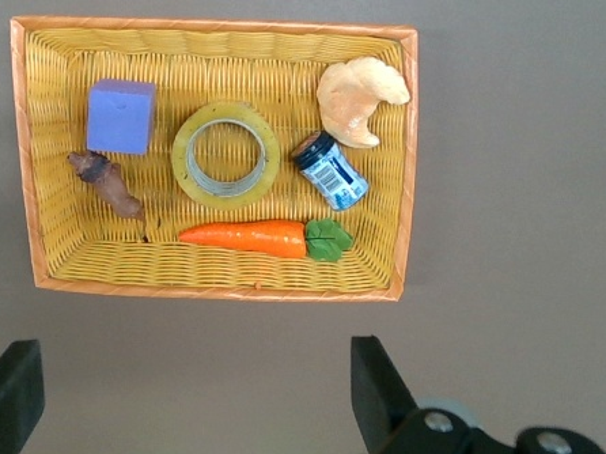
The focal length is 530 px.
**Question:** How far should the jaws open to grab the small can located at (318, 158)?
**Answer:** 0.042 metres

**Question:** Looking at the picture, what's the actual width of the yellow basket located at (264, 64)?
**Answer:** 0.394 metres

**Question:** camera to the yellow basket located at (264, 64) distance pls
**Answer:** 0.563 metres

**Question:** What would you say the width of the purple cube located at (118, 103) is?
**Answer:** 0.064 metres

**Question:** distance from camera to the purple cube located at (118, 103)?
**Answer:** 0.520 metres

